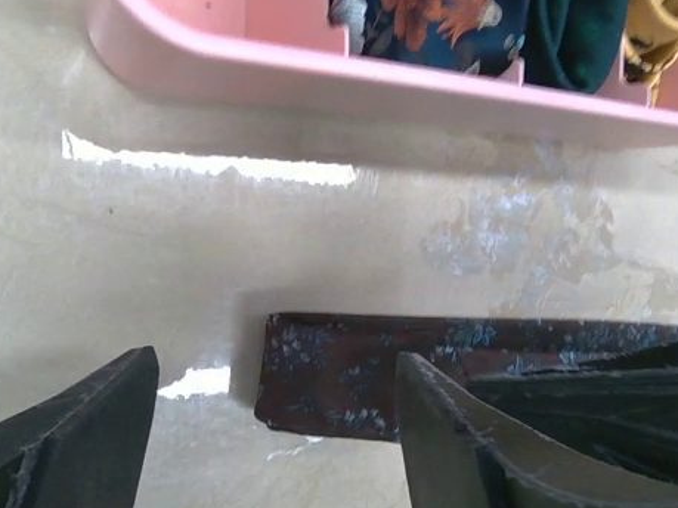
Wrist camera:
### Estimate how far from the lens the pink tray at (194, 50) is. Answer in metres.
About 0.122 metres.

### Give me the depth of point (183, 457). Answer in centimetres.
About 20.9 centimetres.

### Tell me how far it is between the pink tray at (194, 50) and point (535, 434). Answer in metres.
About 0.100 metres.

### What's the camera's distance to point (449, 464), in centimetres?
About 9.7 centimetres.

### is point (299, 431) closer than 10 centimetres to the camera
Nope.

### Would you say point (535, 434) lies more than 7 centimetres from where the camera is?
Yep.

